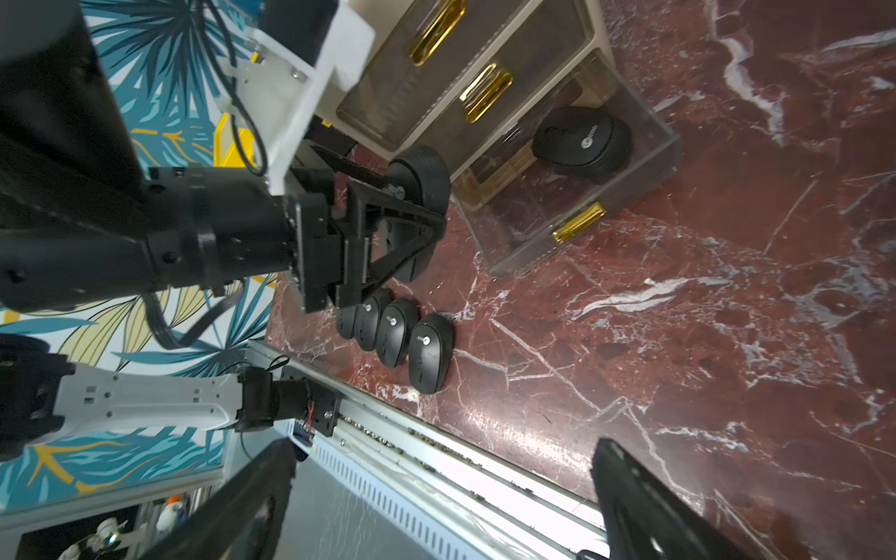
**Question:** Say whether the drawer at 443,31 is less than 5.4 in from the pincer tips.
**Answer:** no

**Question:** From this vantage point, how far off is the gold handle at 592,213?
**Answer:** 11.1 in

**Question:** Which way, and how far, should the hand shift sideways to be centered on the gold handle at 592,213?
**Answer:** 5.3 in to the right

